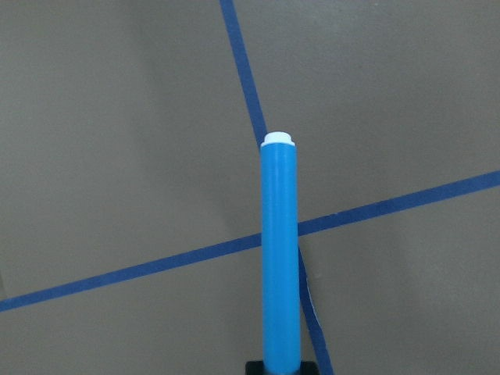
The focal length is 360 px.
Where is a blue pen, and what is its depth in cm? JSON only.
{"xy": [278, 155], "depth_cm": 14.8}
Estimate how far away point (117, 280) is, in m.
0.304
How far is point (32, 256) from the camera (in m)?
0.320
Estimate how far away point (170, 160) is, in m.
0.289
